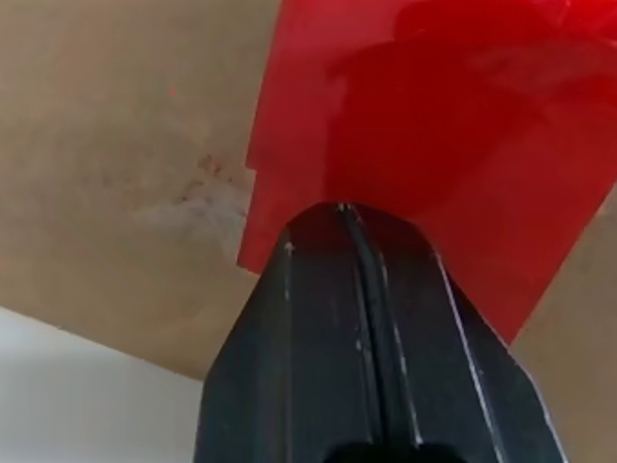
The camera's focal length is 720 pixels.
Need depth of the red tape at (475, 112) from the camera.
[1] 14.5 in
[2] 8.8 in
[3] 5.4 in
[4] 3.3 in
4

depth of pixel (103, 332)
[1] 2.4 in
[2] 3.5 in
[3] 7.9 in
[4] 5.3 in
4

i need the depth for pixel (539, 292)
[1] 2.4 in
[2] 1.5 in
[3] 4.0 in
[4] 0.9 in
3

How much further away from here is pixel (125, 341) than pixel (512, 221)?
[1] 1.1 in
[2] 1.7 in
2

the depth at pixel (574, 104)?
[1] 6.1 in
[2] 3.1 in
2

